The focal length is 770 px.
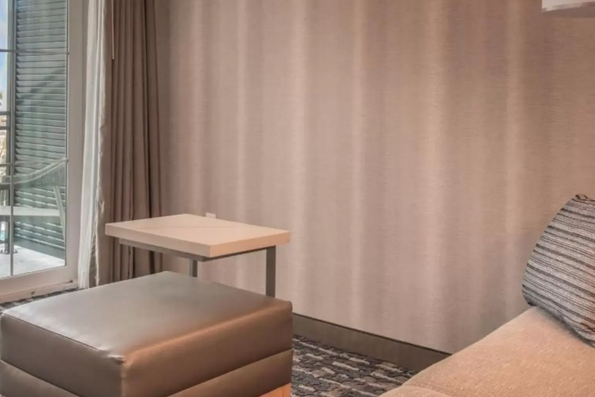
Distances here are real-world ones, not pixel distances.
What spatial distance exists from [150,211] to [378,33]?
1.82m

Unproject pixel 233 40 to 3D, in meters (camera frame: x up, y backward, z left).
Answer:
(0.88, -4.21, 0.36)

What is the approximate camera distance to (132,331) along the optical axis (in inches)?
88.3

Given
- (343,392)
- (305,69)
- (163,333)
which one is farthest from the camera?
(305,69)

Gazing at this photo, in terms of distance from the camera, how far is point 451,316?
3.51 meters

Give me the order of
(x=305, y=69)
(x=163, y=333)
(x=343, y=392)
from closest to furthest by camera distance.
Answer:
(x=163, y=333)
(x=343, y=392)
(x=305, y=69)

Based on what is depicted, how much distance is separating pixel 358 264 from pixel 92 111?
180 centimetres

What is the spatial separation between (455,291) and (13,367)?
193 centimetres

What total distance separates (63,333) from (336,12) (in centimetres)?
220

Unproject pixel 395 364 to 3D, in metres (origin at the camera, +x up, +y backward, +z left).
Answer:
(-0.76, -3.65, -0.44)

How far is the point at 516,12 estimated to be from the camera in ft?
10.5

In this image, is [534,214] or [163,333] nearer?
[163,333]

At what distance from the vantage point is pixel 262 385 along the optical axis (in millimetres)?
2598

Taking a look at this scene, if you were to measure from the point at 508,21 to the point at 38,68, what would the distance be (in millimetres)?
2596

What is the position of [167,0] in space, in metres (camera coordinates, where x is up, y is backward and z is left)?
(1.20, -4.55, 0.79)

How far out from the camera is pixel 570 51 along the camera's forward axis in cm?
310

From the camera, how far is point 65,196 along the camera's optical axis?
4.55 m

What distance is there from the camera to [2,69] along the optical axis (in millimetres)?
4112

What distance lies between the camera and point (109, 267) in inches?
175

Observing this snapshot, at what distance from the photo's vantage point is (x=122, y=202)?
14.6 ft

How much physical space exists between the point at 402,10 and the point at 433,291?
1278 millimetres

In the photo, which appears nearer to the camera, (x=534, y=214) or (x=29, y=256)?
(x=534, y=214)

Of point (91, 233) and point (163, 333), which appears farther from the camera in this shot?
point (91, 233)
